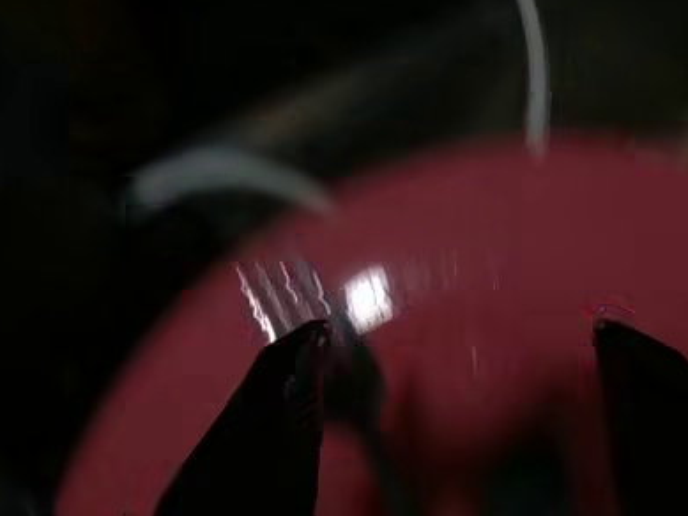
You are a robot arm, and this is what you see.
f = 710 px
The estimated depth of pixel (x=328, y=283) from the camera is 0.20 meters.
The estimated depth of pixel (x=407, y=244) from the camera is 0.20 meters.
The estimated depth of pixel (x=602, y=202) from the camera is 0.18 meters.
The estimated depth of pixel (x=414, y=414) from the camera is 0.18 meters.
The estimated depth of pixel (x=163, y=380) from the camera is 0.19 meters.
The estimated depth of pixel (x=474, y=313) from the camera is 0.19 meters.
